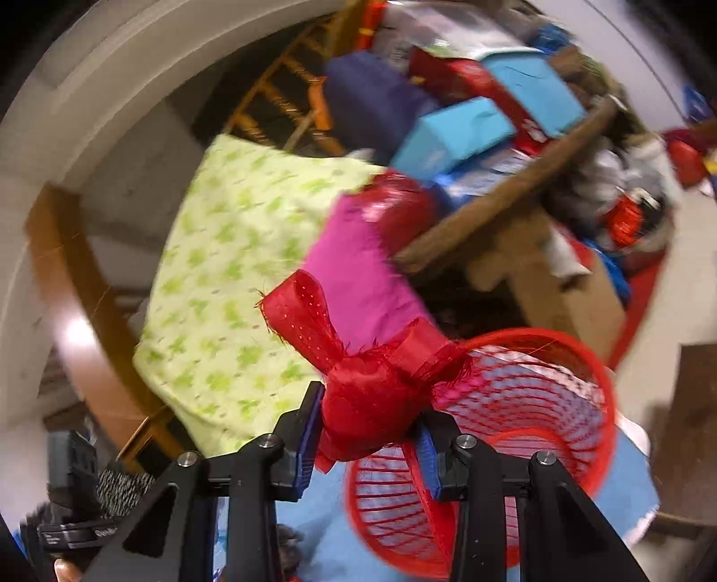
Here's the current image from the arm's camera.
<question>Identify whichever of the point at <273, 141> and the point at <155, 250> lies farther from the camera.</question>
<answer>The farther one is the point at <155, 250>.</answer>
<question>From where this photo was taken, how far away is the point at <148, 168>?</question>
<answer>Estimated at 194.0 cm.</answer>
<question>Depth to the point at <173, 306>, please.</question>
<answer>113.4 cm or so.</answer>
<question>How far off is the point at <320, 191> from whoever took this picture?</question>
<answer>About 71.6 cm from the camera.</answer>
<question>Distance between the point at <155, 250> and the point at <354, 373> please</question>
<answer>It's about 405.8 cm.</answer>
<question>3 cm: is the point at <354, 373> farther than that from the camera?</question>
<answer>Yep</answer>
<question>how far between the point at <414, 173> and the point at <148, 168></question>
<answer>About 304.0 cm apart.</answer>
<question>Would you say the point at <414, 173> sits under 40 cm away from the camera?</question>
<answer>Nope</answer>
